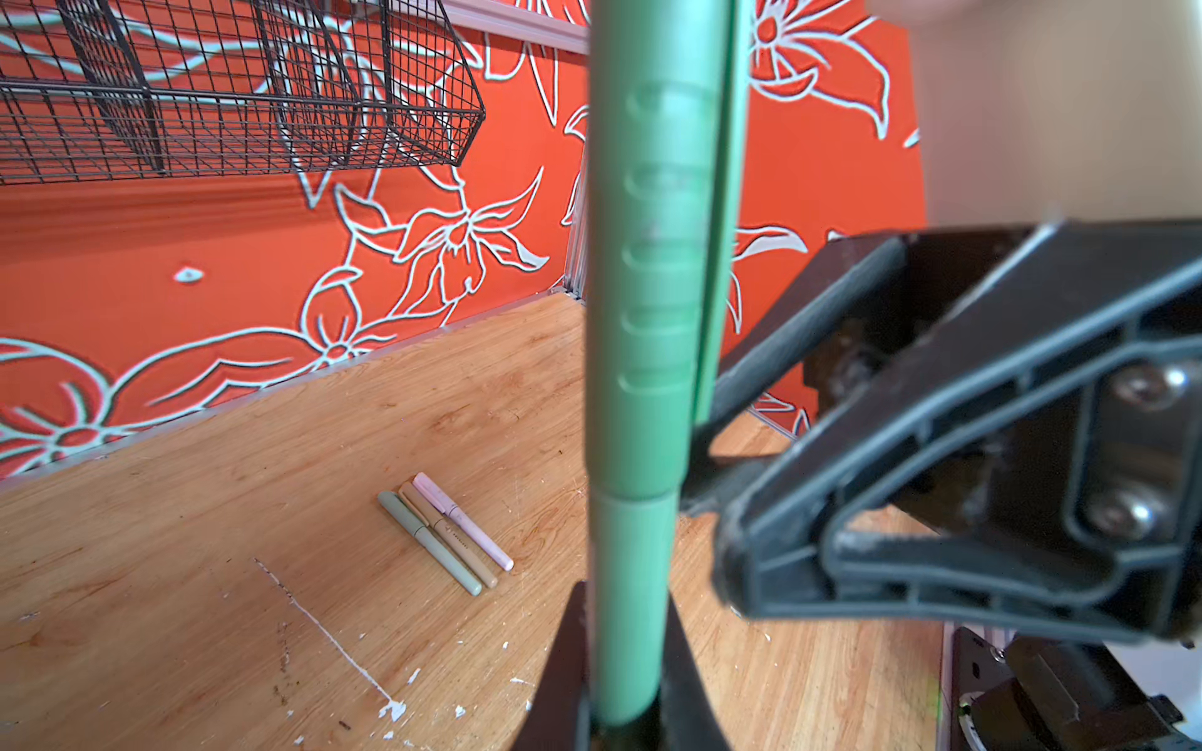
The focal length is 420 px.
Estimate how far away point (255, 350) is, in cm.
49.1
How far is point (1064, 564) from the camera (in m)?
0.073
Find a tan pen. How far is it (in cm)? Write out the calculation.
Pixel: (410, 494)
Endpoints: (401, 486), (497, 583)
Span in pixels = sqrt((497 - 401)^2 + (583 - 486)^2) = 136 px
Physical span ≈ 13.6 cm
Distance = focal length * physical span / span in pixels = 420 * 13.6 / 136 = 42.0 cm
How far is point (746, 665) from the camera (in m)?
0.378
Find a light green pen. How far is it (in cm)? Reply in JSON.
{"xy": [665, 48], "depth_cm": 3.5}
